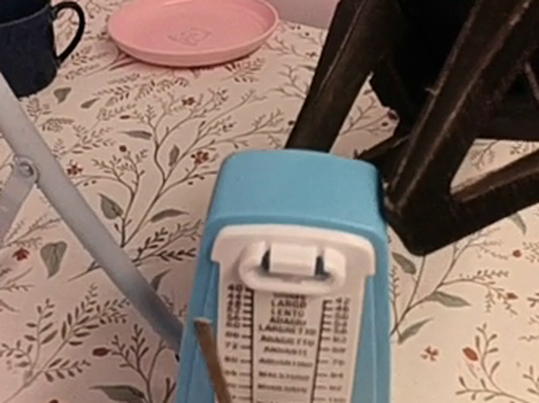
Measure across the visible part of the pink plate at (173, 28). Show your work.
Real size ≈ 19.6 cm
Edges: (108, 28), (275, 28)
Size in the image = 275 - 108 = 167 px
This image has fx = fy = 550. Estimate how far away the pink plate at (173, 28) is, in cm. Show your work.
Depth = focal length · real size / size in the image = 550 · 19.6 / 167 = 64.6 cm
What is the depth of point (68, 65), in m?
0.560
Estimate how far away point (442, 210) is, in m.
0.117
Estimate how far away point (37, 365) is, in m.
0.277
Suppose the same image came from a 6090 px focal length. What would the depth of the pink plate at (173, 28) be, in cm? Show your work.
Depth = focal length · real size / size in the image = 6090 · 19.6 / 167 = 714.8 cm
